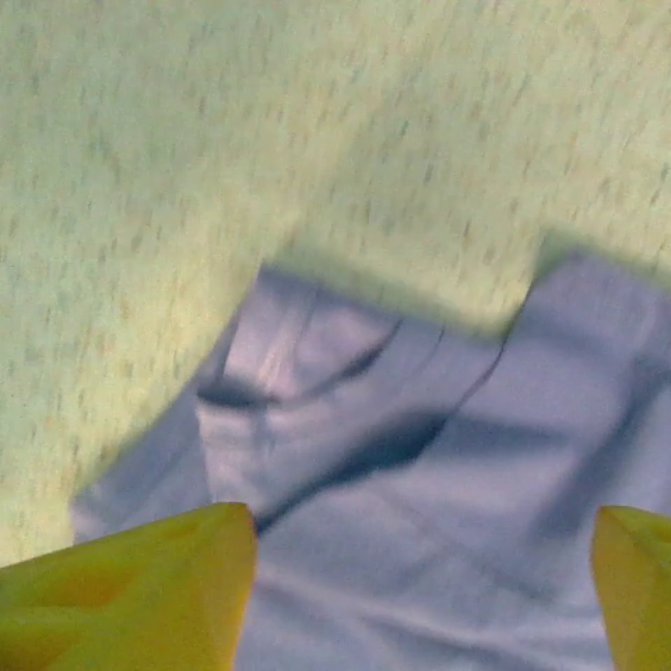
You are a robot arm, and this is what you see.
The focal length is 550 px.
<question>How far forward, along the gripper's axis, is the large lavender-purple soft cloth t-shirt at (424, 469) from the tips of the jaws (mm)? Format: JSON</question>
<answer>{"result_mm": 95}</answer>
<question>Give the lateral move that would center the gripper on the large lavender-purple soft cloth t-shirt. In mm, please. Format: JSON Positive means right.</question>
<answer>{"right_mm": 1}</answer>
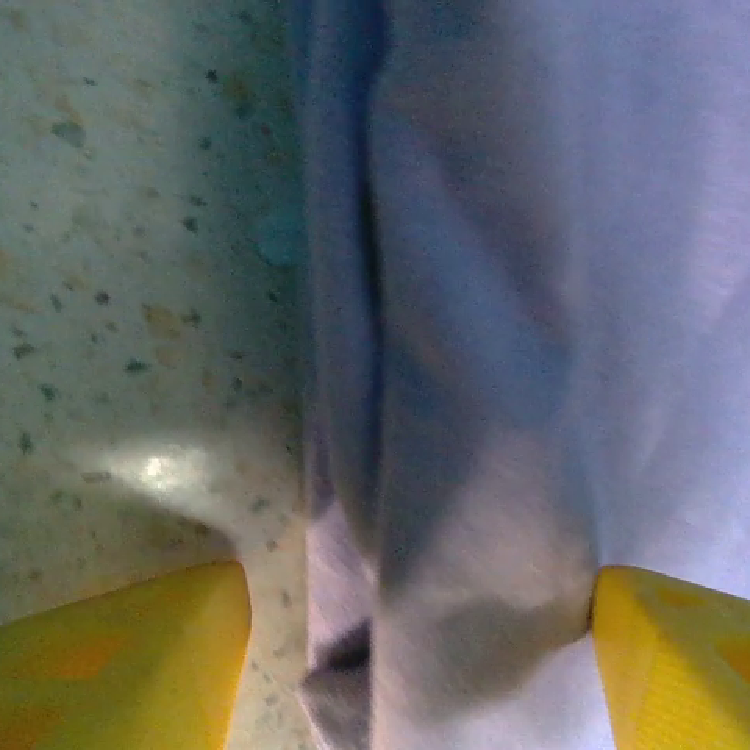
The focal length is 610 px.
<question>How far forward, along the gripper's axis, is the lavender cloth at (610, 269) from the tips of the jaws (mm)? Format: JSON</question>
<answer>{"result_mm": 28}</answer>
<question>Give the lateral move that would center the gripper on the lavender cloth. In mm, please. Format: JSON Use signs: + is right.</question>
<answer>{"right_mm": 30}</answer>
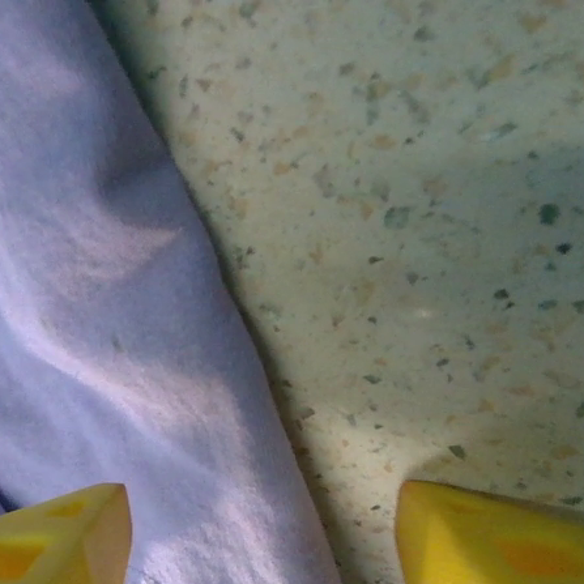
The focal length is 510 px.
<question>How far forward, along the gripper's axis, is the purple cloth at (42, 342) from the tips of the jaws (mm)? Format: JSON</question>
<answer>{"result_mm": 22}</answer>
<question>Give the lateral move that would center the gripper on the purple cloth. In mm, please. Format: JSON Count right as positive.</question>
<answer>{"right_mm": -45}</answer>
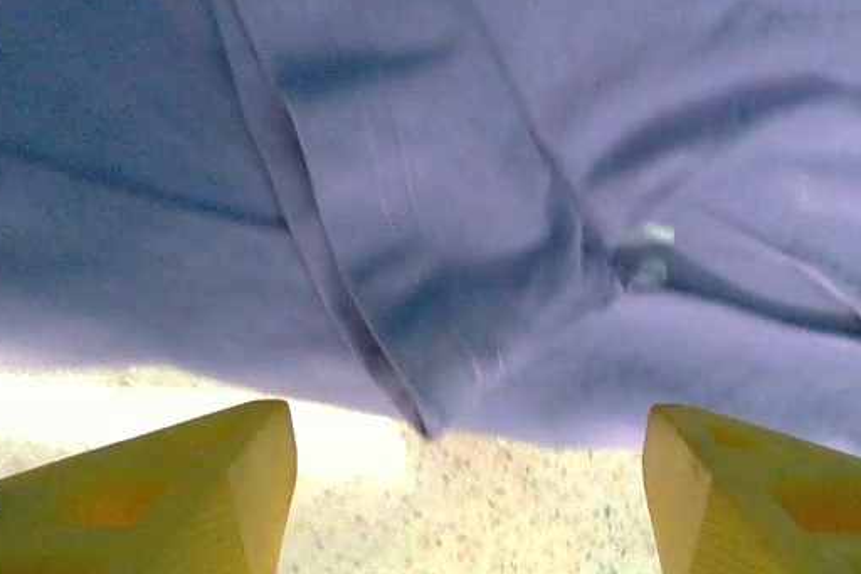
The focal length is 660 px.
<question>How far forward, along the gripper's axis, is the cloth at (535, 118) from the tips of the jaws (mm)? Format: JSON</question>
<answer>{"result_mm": 111}</answer>
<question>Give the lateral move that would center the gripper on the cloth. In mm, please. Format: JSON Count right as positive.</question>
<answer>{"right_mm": 19}</answer>
